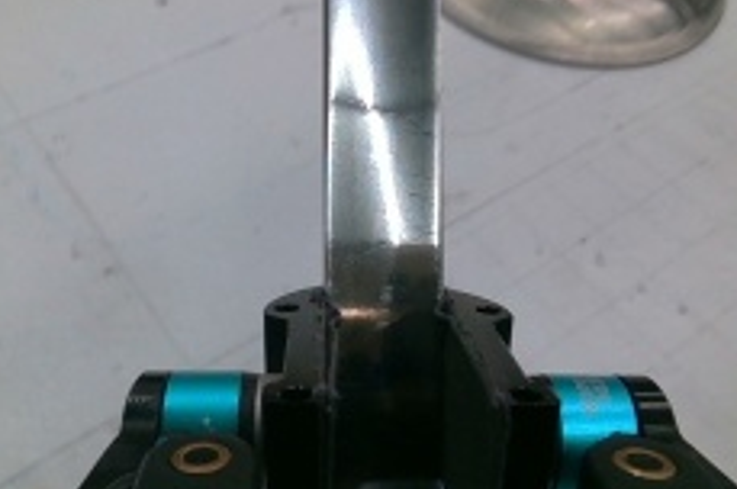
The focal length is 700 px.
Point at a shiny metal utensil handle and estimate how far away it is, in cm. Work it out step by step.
Position in the image: (384, 207)
Endpoints: (339, 313), (432, 313)
Span in pixels = 432 − 339 = 93 px
True span ≈ 1.1 cm
Distance = focal length × true span ÷ span in pixels = 700 × 1.1 ÷ 93 = 8.3 cm
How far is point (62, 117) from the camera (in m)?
0.26
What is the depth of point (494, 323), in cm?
9.0
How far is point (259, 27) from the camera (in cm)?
29.6
